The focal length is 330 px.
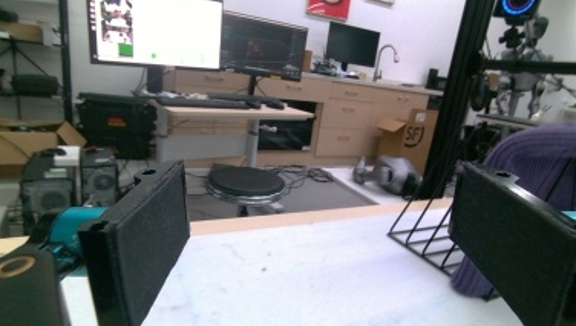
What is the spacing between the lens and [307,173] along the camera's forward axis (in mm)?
2910

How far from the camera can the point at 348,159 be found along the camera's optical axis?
333.0 centimetres

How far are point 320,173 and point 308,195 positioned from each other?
551 millimetres

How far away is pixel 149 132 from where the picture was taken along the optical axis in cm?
255.6

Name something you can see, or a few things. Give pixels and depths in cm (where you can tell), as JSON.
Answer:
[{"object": "rack", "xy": [429, 234]}, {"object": "beanie", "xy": [544, 155], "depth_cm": 34.9}]

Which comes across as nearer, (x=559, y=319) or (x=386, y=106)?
(x=559, y=319)

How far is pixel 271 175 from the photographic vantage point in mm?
1426

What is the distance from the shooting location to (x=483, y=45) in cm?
133.0

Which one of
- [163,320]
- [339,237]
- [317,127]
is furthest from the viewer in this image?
[317,127]

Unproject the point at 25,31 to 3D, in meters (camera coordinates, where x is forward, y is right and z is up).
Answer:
(2.294, -1.837, 0.921)

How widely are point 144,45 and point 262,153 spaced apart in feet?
4.99

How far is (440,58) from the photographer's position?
411.3 centimetres

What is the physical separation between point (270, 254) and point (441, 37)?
4.41 m

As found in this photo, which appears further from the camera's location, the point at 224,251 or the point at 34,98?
the point at 34,98

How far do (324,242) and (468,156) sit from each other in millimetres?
3662

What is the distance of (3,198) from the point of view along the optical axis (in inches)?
69.00

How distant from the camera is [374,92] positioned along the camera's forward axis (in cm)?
324.5

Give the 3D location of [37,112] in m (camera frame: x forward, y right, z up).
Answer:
(2.551, -1.945, 0.392)
